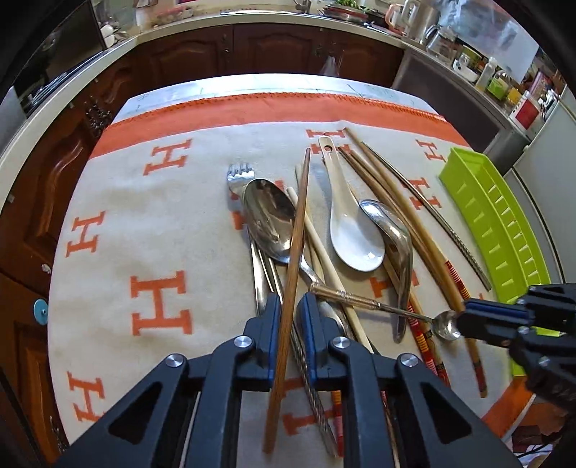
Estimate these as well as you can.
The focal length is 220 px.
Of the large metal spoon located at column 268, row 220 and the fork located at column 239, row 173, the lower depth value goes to the large metal spoon.
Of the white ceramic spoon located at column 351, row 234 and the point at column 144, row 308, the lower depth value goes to the point at column 144, row 308.
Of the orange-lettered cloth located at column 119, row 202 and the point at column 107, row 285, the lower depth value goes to the point at column 107, row 285.
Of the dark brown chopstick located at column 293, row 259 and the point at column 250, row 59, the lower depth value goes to the dark brown chopstick located at column 293, row 259.
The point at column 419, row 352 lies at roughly 13cm from the camera.
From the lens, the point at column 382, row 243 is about 16cm away.
